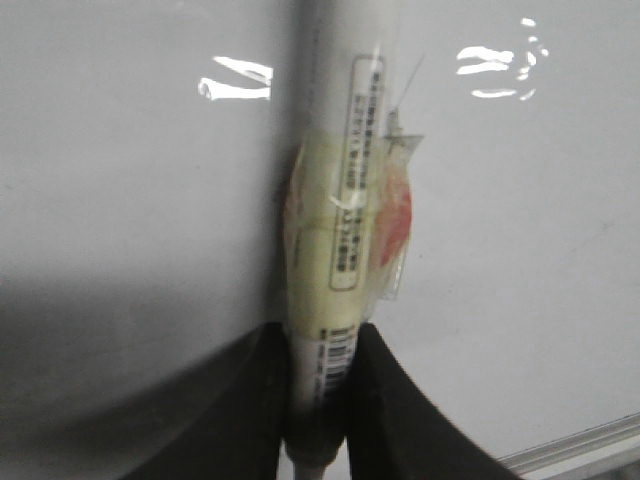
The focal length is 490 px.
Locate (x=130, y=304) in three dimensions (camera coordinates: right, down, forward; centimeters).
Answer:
(-4.1, 1.8, 10.7)

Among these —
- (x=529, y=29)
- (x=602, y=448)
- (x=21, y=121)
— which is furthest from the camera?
(x=602, y=448)

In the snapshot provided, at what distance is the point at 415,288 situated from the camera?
0.427 ft

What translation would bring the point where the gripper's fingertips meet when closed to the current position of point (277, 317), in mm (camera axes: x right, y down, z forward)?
(-10, -10, 1)

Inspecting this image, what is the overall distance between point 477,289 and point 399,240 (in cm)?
4.2

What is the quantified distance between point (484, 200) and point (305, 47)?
0.061m

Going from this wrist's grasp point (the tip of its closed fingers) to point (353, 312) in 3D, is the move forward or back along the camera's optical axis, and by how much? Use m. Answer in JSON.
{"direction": "back", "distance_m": 0.021}

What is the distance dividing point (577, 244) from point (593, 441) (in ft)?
0.274

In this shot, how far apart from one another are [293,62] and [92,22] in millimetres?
36

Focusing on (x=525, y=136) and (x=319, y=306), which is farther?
(x=525, y=136)

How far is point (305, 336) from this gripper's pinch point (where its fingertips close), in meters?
0.024

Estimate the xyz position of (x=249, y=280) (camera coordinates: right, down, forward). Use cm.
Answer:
(-1.6, 1.4, 11.3)

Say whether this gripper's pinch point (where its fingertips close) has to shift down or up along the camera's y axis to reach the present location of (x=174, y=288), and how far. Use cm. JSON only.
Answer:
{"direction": "up", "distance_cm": 1.8}

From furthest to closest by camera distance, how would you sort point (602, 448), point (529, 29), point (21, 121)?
point (602, 448)
point (529, 29)
point (21, 121)

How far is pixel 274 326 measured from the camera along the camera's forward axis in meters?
0.109

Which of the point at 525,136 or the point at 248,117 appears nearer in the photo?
the point at 248,117

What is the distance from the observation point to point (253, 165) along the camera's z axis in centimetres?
10.3

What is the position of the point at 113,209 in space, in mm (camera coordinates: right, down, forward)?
(-42, -2, 100)

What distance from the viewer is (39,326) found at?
0.103m

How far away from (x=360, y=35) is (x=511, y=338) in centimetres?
10.7

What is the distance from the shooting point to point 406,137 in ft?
0.359

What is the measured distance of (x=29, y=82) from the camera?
0.088 meters

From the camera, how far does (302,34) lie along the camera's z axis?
96 mm

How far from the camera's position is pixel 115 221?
0.101 m

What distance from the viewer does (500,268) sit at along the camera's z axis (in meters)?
0.137

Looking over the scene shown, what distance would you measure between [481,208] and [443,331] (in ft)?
0.121

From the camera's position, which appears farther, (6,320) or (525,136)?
(525,136)
